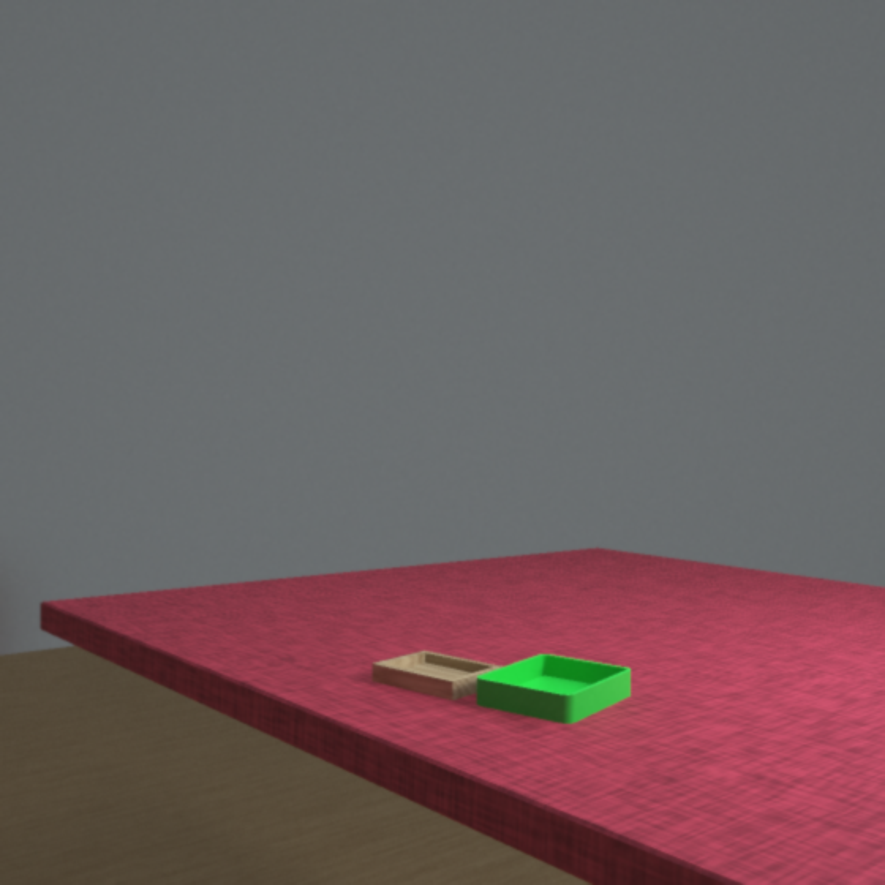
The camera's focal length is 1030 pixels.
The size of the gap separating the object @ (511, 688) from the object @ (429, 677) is 1.2cm.
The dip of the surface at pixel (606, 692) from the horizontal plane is 90°.
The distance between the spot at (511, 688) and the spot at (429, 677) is 6.9cm.
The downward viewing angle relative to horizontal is 1°.
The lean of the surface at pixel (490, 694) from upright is 0°.
